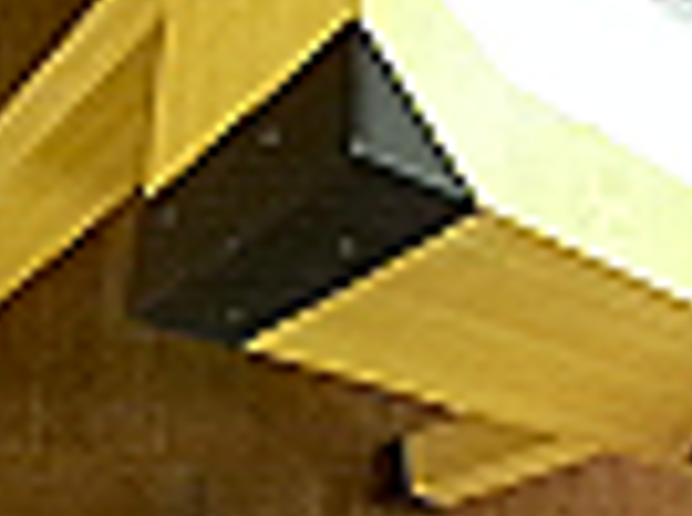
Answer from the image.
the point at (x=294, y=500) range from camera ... 1160mm
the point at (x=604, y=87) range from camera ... 425mm
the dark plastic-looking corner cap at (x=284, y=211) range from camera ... 292mm
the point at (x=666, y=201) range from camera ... 381mm
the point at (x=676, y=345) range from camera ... 392mm
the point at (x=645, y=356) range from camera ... 400mm
